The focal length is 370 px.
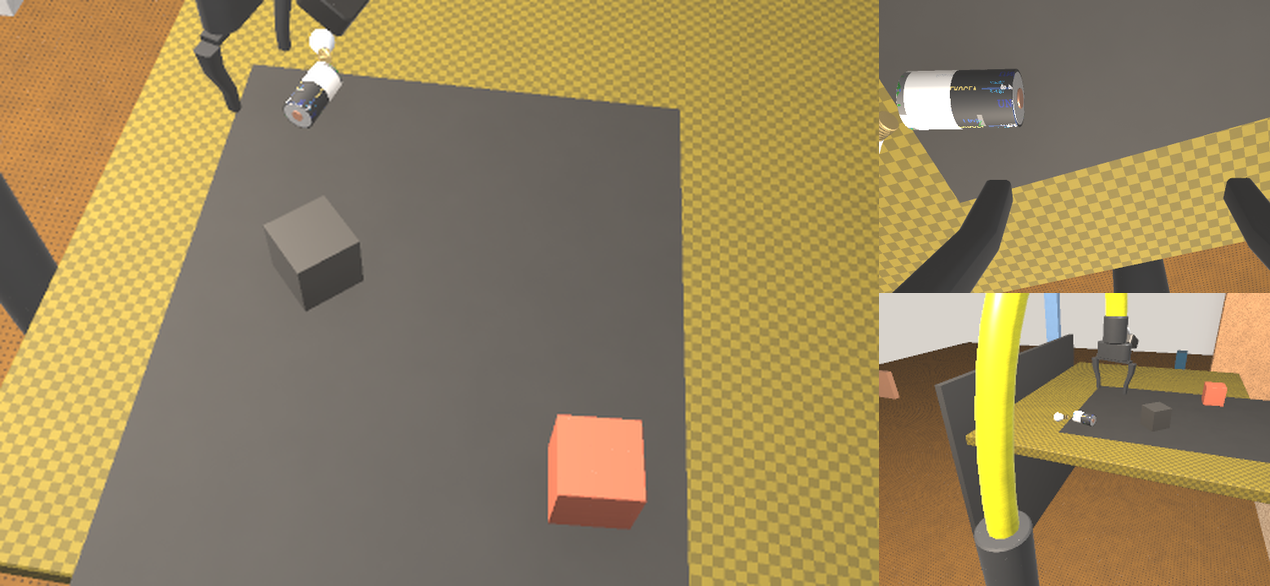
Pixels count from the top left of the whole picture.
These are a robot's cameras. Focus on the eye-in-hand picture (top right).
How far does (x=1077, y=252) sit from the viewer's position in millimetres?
293

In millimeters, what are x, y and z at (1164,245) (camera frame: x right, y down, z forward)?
(71, 78, 285)

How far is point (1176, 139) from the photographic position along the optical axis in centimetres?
23.7

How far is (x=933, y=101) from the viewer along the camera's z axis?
19.7cm

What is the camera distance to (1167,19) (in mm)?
200

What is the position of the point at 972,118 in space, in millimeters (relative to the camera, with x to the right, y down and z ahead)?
(-54, -15, 201)

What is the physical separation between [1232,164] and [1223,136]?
0.02m

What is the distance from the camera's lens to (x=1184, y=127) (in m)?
0.23

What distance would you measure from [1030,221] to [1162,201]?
9.8cm

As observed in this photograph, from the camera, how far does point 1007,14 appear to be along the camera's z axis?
0.669 feet

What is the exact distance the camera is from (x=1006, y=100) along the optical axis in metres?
0.20

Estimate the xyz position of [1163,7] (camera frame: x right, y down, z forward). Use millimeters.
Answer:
(48, -76, 197)

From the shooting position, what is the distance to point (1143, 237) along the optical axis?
0.925 ft

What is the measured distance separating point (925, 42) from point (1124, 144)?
0.13 m

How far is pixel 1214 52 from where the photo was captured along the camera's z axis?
20.8cm
